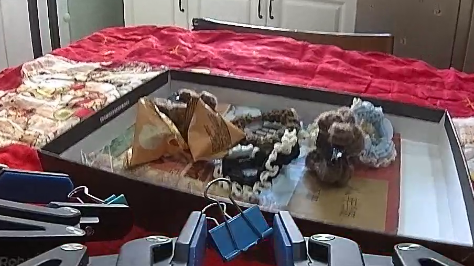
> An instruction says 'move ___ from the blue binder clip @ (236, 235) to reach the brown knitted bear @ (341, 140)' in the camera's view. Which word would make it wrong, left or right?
Left.
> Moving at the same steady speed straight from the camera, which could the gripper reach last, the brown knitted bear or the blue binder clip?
The brown knitted bear.
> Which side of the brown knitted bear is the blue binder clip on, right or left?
Left.
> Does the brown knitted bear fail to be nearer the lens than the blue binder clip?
Yes.
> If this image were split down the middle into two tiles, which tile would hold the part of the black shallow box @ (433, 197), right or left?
Right.
